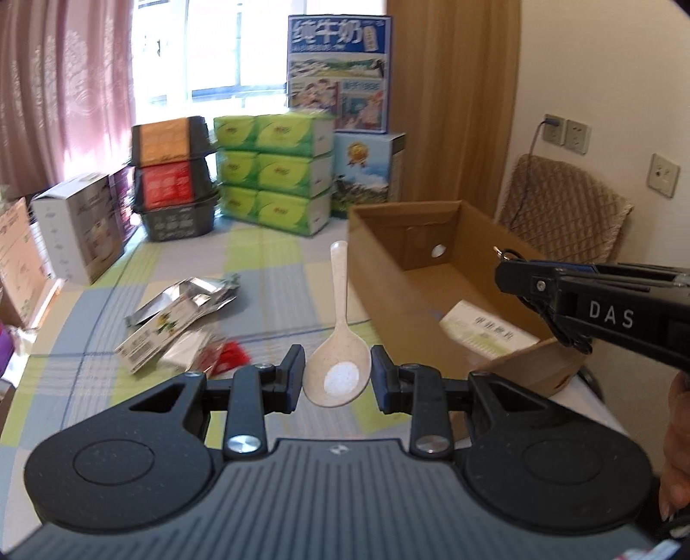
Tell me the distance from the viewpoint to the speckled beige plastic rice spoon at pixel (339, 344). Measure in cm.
16.2 cm.
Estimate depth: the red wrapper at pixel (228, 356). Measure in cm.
37.1 cm.
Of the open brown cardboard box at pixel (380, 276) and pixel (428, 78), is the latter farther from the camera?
Yes.
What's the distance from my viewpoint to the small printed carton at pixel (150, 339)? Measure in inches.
13.9 in.
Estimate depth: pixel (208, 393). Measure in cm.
9.1 cm.
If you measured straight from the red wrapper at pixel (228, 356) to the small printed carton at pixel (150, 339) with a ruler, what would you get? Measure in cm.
10.6 cm.
